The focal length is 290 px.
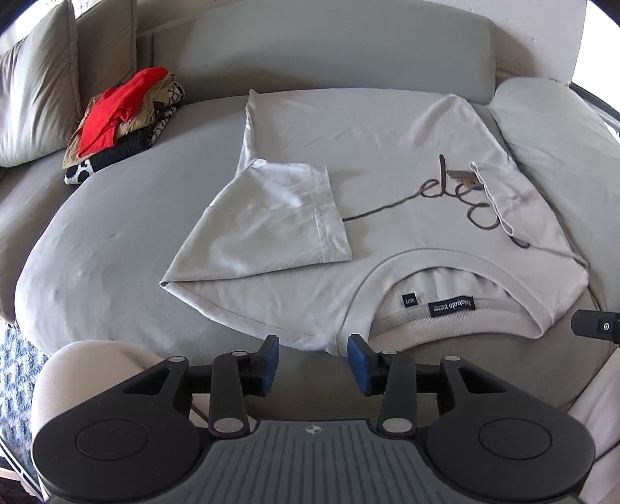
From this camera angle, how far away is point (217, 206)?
261 millimetres

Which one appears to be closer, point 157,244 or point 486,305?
point 486,305

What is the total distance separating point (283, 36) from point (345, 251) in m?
0.559

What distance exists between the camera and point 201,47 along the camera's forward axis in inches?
19.25

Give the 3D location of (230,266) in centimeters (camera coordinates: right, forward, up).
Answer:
(-6.6, 21.5, 0.1)

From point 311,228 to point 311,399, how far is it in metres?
0.140

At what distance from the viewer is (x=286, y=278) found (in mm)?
209

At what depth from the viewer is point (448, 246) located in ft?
0.732

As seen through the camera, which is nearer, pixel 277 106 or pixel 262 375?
pixel 262 375

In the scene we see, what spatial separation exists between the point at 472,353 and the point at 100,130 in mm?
631

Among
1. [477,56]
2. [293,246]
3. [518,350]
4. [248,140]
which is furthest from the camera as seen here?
[477,56]

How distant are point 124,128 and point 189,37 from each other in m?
0.334

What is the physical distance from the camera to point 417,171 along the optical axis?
306 millimetres

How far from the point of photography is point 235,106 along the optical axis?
0.470 meters

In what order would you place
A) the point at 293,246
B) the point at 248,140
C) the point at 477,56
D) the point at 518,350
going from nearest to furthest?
the point at 518,350
the point at 293,246
the point at 248,140
the point at 477,56

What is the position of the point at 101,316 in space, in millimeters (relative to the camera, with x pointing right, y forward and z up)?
(-189, 197, -44)

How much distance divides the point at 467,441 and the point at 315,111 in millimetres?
483

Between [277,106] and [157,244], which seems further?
[277,106]

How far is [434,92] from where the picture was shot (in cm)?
48.2

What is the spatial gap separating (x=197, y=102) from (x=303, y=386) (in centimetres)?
63.1

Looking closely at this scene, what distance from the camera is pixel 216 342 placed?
18.2 cm

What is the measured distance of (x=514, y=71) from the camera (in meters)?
0.491

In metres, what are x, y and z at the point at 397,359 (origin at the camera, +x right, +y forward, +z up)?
(0.029, 0.093, -0.032)
